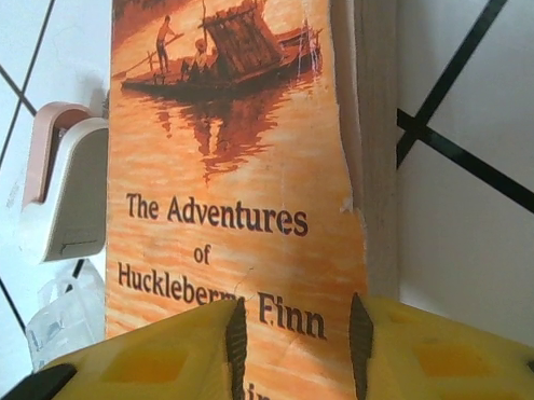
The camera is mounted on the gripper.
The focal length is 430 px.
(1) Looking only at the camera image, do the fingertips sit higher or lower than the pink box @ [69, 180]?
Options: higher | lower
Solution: lower
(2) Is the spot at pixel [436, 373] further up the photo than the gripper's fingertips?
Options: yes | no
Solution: no
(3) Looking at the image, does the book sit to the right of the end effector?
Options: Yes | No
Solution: No
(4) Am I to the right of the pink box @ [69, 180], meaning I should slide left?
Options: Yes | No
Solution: Yes
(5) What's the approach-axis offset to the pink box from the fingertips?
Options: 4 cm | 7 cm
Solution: 7 cm
